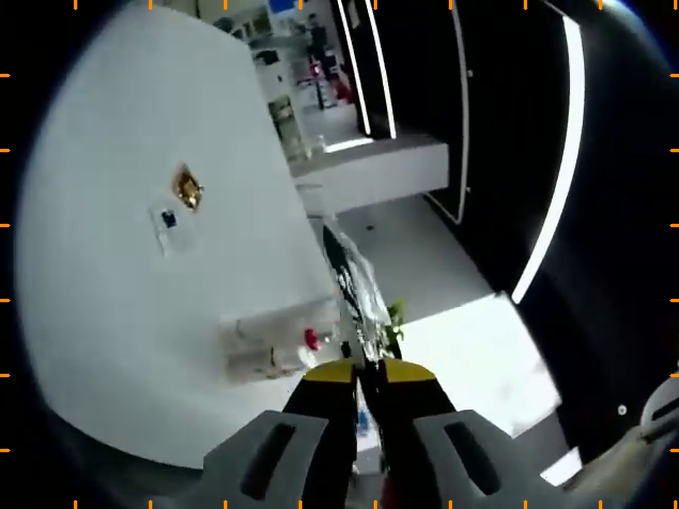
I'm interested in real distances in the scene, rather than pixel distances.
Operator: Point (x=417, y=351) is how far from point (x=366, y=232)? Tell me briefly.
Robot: 1.95 m
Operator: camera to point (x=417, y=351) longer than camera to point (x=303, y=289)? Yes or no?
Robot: yes
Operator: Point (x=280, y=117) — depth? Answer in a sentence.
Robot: It's roughly 3.85 m from the lens.
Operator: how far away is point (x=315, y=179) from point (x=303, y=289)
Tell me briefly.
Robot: Estimated: 2.25 m.
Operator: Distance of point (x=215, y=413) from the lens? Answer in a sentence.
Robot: Point (x=215, y=413) sits about 0.20 m away.
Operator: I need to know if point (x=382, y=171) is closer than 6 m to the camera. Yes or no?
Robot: yes
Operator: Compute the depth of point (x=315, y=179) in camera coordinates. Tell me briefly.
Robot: Roughly 2.78 m from the viewpoint.
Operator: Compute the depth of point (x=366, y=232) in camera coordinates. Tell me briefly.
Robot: Roughly 3.50 m from the viewpoint.
